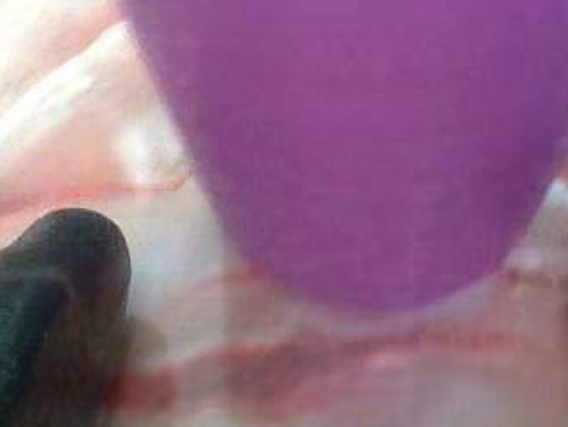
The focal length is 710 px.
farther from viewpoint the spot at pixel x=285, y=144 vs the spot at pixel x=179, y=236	the spot at pixel x=179, y=236
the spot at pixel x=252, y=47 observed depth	67 millimeters
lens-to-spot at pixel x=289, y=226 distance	95 millimeters
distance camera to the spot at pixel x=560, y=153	98 millimeters
